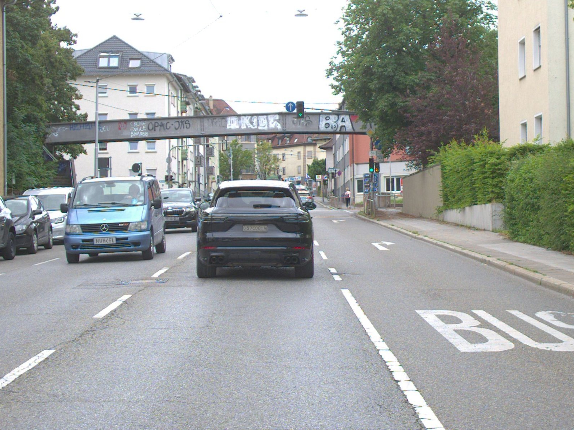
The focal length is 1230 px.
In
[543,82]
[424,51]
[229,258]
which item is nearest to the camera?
[229,258]

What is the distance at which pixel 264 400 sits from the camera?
8.80 meters

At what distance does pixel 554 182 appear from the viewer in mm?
25836

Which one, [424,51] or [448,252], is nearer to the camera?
[448,252]

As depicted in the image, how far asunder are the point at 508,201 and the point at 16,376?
2883cm

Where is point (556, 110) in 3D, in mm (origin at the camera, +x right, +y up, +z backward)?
(8706, 3359, -39594)

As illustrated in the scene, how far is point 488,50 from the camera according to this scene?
52.9 metres

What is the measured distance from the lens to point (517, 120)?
4664 centimetres

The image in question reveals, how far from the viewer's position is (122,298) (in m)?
17.2

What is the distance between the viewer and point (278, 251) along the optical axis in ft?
64.2

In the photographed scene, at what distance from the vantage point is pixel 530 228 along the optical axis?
3013 cm

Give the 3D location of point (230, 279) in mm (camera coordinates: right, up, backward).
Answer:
(-939, -1076, -20562)

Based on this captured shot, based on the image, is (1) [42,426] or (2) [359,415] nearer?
(1) [42,426]

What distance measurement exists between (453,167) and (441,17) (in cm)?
1208

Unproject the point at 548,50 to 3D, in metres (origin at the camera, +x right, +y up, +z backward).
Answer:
(8.79, 5.49, -41.27)

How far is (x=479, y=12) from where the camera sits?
57.3m

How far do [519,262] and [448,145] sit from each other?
1194 inches

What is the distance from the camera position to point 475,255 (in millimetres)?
27545

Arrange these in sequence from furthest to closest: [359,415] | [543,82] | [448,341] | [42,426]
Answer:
[543,82] → [448,341] → [359,415] → [42,426]

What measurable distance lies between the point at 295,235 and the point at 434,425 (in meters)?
11.8

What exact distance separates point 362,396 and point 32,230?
2413 centimetres

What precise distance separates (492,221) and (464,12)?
19.8 m

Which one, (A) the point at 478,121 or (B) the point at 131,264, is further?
(A) the point at 478,121
